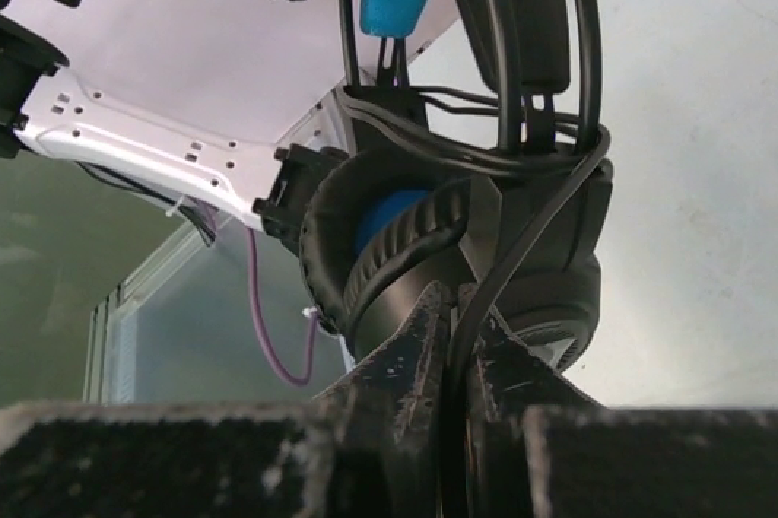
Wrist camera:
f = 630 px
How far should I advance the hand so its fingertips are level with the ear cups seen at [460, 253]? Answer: 40 millimeters.
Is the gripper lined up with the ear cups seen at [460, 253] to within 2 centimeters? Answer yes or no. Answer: No.
